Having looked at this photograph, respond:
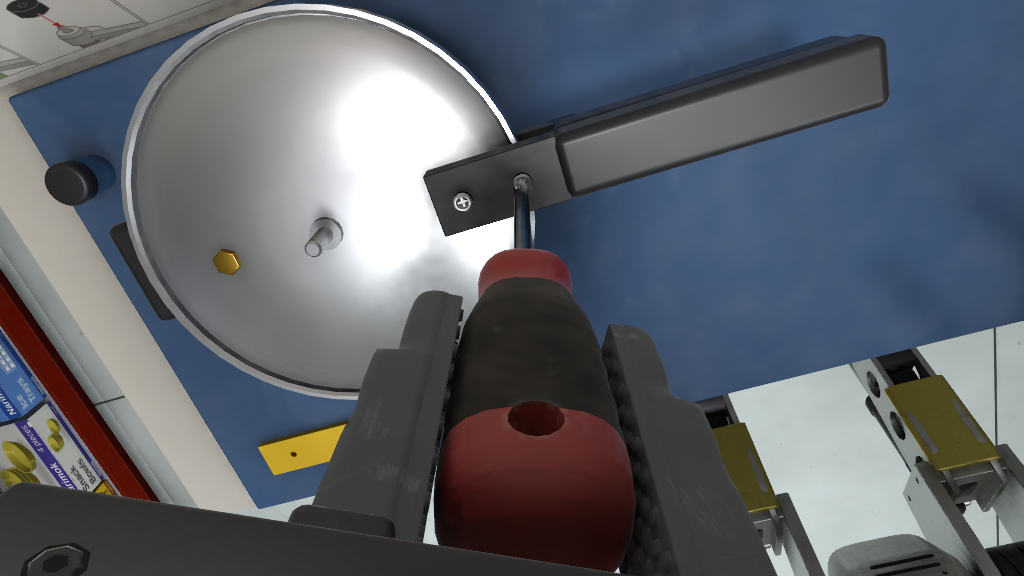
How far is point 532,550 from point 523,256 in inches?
3.61

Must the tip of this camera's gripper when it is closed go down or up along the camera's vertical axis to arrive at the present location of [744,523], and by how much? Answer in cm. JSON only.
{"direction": "down", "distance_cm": 2.1}

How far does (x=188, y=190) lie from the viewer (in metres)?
0.31

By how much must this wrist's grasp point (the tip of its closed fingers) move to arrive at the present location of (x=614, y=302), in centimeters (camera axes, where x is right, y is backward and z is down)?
(7.1, -31.6, -0.3)

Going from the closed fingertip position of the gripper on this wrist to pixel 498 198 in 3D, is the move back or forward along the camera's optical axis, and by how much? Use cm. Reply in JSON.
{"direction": "forward", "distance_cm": 14.1}

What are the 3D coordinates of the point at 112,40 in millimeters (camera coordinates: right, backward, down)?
(-249, -402, -154)

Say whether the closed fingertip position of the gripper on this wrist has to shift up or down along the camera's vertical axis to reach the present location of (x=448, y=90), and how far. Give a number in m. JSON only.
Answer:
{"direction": "up", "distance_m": 0.104}

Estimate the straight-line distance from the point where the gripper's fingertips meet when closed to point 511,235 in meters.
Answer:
0.18

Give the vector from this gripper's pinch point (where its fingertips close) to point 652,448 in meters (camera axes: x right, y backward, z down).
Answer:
(0.020, 0.045, 0.013)

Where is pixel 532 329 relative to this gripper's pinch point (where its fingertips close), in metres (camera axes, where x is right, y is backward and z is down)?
(0.000, 0.024, -0.005)

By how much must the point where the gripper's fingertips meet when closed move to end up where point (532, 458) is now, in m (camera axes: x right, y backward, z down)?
(-0.001, 0.059, 0.011)

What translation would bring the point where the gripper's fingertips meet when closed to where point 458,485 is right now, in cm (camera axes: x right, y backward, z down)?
(-1.2, 5.8, 1.5)

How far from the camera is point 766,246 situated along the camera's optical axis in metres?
0.45

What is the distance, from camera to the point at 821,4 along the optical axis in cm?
38.6

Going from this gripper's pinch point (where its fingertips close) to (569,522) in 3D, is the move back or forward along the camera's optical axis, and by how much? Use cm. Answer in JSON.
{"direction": "back", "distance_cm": 6.0}

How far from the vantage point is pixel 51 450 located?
1362 mm

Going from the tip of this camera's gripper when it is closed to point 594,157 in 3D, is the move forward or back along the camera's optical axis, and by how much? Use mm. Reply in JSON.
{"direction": "forward", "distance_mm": 130}

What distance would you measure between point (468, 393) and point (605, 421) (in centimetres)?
2.4

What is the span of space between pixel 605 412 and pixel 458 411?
0.080 ft

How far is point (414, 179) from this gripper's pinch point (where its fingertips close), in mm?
175
